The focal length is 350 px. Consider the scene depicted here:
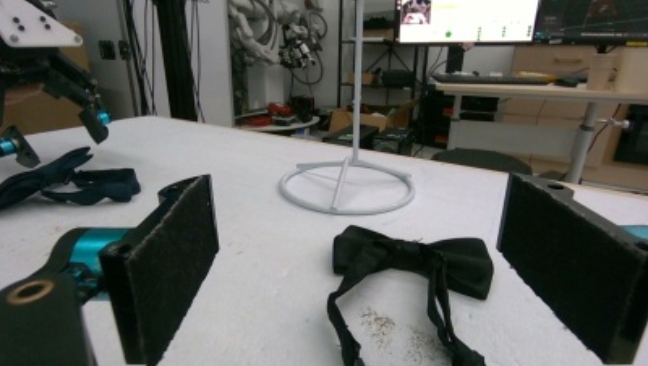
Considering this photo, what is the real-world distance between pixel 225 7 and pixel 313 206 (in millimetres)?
2630

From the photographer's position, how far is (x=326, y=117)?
3447 millimetres

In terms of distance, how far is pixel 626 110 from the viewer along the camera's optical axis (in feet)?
6.601

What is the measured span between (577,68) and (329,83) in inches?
85.61

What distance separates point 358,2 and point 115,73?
231.5 cm

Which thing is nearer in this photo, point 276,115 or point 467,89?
point 467,89

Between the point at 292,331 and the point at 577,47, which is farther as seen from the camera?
the point at 577,47

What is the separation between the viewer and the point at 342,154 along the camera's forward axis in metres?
0.474

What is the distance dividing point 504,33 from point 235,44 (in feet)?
6.832

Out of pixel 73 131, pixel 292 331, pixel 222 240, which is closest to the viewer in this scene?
pixel 292 331

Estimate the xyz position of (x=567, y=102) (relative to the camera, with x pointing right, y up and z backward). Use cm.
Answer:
(145.8, 48.0, -209.8)

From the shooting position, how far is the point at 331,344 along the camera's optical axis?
17.4cm

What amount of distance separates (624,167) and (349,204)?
250.8 centimetres

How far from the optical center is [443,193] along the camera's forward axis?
13.89 inches

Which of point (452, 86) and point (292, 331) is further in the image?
point (452, 86)

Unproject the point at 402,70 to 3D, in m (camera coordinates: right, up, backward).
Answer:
(0.679, 0.976, -3.041)

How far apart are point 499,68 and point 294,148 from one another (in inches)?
108.11

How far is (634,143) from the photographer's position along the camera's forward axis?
80.84 inches

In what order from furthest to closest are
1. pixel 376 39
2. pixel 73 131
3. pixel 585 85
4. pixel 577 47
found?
1. pixel 376 39
2. pixel 577 47
3. pixel 585 85
4. pixel 73 131

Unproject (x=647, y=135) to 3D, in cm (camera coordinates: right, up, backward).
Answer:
(184.3, 27.3, -200.9)

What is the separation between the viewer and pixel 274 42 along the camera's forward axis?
311.5 centimetres

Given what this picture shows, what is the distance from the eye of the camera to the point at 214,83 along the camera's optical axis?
2562 mm

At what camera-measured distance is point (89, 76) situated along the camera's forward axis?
385 mm
